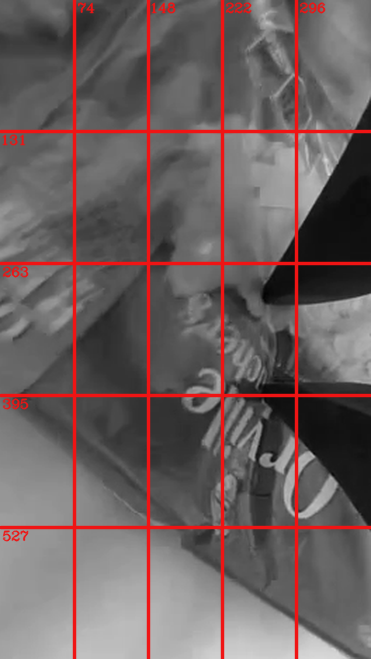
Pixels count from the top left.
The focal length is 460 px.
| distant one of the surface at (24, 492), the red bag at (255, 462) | the red bag at (255, 462) |
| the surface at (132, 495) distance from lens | 86 mm |
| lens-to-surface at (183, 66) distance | 97 mm |
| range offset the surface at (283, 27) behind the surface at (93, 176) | 23 mm |
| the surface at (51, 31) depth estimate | 85 mm |
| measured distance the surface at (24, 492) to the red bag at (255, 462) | 52 mm |
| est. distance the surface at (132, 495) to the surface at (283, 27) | 108 mm |
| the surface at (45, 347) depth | 79 mm |
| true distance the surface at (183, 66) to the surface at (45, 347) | 63 mm |
